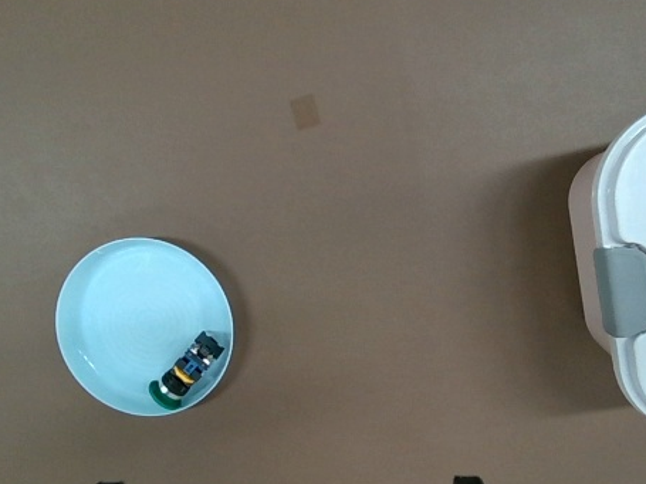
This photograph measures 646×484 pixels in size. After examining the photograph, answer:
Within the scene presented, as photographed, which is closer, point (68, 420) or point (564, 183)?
point (564, 183)

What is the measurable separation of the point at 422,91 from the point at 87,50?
0.329 m

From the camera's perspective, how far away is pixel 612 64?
513 millimetres

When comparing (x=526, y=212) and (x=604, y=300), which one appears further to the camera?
(x=526, y=212)

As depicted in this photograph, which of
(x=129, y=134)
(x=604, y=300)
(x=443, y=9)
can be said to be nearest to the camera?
(x=604, y=300)

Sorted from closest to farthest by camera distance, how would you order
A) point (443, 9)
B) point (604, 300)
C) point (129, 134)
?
point (604, 300), point (443, 9), point (129, 134)

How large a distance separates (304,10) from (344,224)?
20.5cm

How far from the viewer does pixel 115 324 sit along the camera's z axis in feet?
1.872

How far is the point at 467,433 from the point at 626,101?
35.5 cm

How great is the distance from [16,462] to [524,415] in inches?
21.81

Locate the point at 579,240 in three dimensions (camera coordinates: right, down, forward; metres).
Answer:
(0.221, -0.001, 0.469)

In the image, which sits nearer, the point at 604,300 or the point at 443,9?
the point at 604,300

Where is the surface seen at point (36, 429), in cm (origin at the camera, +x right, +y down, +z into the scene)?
(-31.6, 20.6, 59.1)

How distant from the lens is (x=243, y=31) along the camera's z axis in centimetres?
53.8

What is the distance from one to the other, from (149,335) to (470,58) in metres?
0.419

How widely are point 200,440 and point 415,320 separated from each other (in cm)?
26.2

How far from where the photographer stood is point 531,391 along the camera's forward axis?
542mm

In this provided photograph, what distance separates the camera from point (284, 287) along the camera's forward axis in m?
0.555

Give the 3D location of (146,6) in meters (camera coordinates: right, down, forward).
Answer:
(-0.169, -0.226, 0.544)

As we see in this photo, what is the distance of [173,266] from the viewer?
0.559m

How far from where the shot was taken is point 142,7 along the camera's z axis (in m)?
0.545

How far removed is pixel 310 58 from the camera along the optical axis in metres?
0.535

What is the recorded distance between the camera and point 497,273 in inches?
21.09
